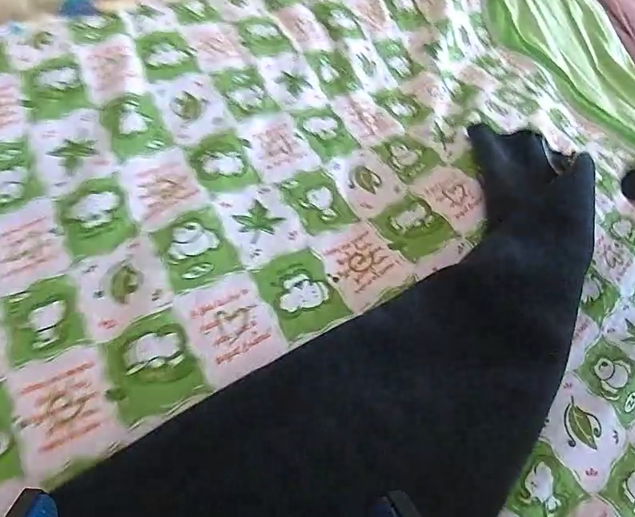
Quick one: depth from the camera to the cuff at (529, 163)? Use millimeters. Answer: ~301 millimetres
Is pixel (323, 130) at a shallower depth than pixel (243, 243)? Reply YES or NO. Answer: NO
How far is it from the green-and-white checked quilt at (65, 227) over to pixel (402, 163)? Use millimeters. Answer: ~215 millimetres
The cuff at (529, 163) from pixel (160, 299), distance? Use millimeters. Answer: ~243 millimetres
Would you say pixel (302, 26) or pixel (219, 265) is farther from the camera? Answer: pixel (302, 26)
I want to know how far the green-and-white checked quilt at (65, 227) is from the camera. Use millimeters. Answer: ~240 millimetres
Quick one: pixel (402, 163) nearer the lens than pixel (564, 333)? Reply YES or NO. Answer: NO
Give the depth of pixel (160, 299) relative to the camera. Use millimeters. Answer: ~226 millimetres
